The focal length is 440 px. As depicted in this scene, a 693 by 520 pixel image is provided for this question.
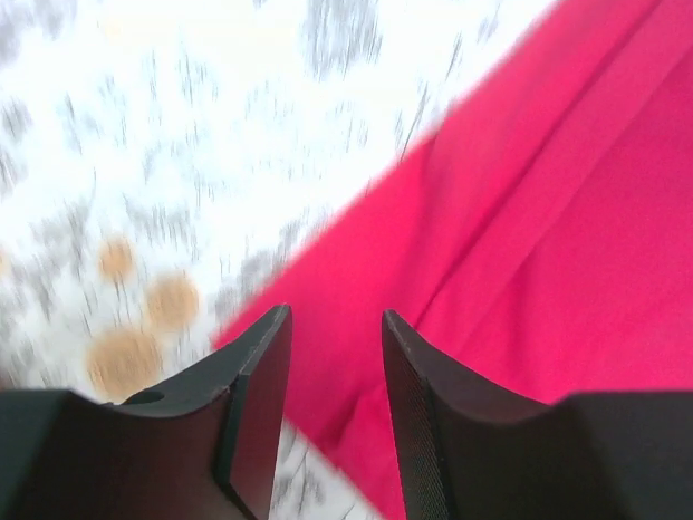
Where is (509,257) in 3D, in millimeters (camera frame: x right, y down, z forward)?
(86, -1, 232)

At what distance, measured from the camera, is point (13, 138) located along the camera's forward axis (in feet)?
0.79

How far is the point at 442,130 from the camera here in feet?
0.78

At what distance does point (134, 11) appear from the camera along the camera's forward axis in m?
0.25

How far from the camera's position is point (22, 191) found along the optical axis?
0.24 metres

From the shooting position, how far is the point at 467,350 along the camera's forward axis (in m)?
0.23

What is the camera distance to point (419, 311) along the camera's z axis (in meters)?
0.23

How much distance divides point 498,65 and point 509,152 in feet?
0.17

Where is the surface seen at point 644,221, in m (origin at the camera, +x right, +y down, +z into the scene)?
(0.160, -0.021, 0.236)

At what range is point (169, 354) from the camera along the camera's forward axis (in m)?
0.23

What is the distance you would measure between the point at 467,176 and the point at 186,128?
15.6 cm

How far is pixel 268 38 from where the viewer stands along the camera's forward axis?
0.25m

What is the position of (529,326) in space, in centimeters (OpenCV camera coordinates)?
(9.6, 3.5, 23.0)

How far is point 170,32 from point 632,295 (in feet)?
0.96

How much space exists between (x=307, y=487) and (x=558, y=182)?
8.19 inches

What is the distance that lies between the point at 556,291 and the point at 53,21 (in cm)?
31.9

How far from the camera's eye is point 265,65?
0.803ft

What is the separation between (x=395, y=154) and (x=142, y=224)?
0.14 metres
